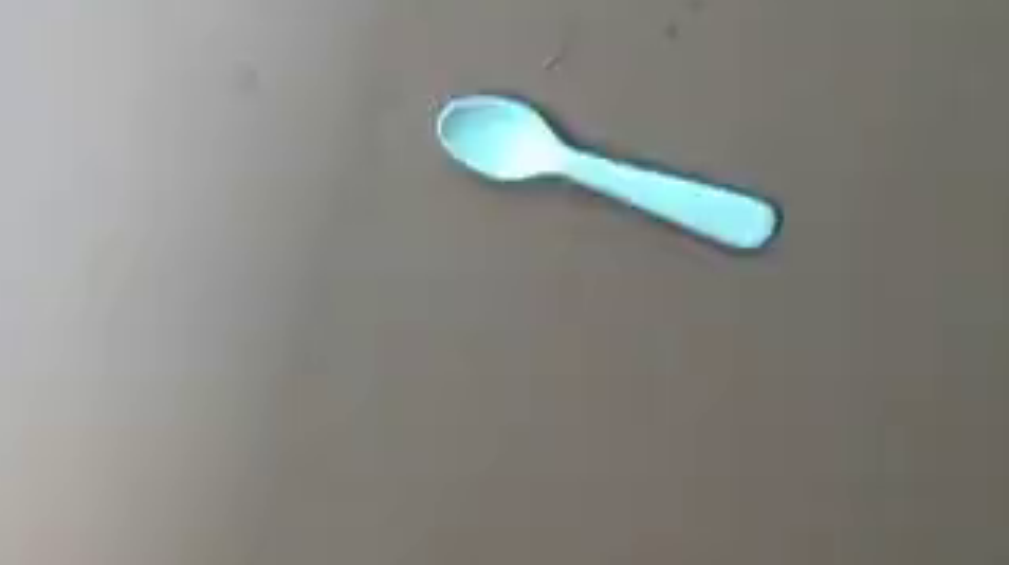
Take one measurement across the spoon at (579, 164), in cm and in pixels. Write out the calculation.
Actual size ≈ 16.1 cm
Edge pixels: (435, 116), (778, 230)
Size in pixels = √((778 - 435)² + (230 - 116)²) = 361 px
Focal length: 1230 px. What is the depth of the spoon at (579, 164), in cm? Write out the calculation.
Depth = focal length × actual size / size in pixels = 1230 × 16.1 / 361 = 54.9 cm
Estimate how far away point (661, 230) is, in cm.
54.6
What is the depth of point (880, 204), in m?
0.539
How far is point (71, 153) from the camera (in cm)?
54.3
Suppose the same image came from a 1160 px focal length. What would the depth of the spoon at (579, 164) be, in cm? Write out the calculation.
Depth = focal length × actual size / size in pixels = 1160 × 16.1 / 361 = 51.7 cm
